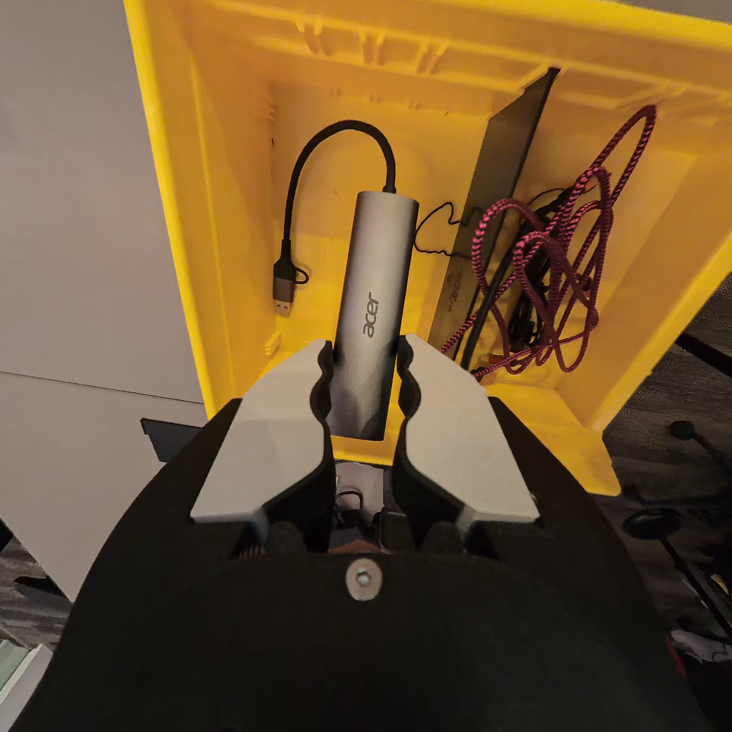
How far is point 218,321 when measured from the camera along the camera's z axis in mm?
174

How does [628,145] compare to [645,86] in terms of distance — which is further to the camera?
[628,145]

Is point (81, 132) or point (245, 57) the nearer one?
point (245, 57)

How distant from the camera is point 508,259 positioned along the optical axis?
0.479 ft

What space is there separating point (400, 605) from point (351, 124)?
0.707 ft

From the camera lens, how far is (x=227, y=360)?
0.19 metres

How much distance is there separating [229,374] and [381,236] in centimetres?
13.0

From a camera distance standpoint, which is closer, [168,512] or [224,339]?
[168,512]

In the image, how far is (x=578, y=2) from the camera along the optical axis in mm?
89

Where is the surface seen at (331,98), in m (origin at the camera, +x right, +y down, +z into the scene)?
(-0.021, -0.157, 0.181)

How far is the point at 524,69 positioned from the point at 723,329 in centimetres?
136.6

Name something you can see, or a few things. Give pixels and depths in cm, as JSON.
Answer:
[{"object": "yellow bin", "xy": [455, 51], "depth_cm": 11.8}, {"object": "grey hub", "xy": [376, 277], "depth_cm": 13.5}, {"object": "dark divider", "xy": [503, 190], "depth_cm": 14.5}, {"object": "loose plug", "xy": [283, 293], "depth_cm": 24.2}]

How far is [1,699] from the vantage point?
279.4 centimetres

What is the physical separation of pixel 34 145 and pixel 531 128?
300mm

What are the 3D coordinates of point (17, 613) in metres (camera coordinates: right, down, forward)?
(-3.012, 2.141, 2.656)

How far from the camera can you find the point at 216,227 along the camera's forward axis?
0.15 m

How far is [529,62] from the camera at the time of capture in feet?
0.38

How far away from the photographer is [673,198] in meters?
0.20
